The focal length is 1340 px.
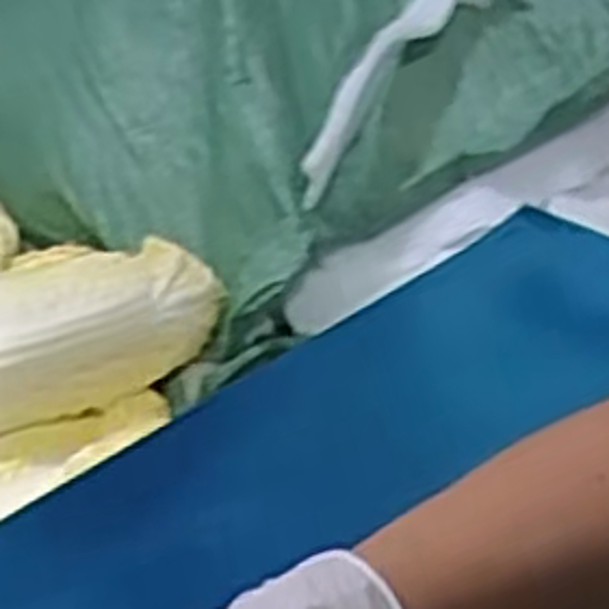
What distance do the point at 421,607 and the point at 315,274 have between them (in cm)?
59.8

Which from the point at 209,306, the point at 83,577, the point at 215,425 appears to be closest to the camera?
the point at 83,577

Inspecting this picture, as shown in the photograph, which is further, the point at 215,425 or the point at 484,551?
the point at 215,425

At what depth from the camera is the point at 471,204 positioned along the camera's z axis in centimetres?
97.6

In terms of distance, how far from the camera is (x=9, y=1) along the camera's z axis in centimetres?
118.0

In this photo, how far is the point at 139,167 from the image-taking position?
3.132ft

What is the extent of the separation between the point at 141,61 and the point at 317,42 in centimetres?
13.1

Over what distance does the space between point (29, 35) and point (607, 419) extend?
88.2cm

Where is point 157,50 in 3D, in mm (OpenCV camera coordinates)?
(-109, -188, 991)

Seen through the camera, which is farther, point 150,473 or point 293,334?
point 293,334

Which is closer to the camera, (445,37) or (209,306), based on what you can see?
(209,306)

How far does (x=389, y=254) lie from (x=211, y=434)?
0.344m

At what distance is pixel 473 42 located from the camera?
3.225 feet

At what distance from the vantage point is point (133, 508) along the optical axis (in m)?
0.621

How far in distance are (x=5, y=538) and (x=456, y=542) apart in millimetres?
302

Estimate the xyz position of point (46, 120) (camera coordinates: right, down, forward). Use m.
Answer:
(-0.236, -0.169, 1.235)

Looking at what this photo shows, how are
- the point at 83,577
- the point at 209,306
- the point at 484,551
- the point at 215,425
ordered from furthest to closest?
the point at 209,306 > the point at 215,425 > the point at 83,577 > the point at 484,551

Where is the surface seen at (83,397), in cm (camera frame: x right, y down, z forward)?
(-13.9, 5.8, 85.8)

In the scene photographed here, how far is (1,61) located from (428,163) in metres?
0.440

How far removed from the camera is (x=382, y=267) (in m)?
0.964

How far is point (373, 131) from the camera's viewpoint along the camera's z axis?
968mm

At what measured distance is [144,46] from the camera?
99.7cm

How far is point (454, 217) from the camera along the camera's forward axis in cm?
97.5
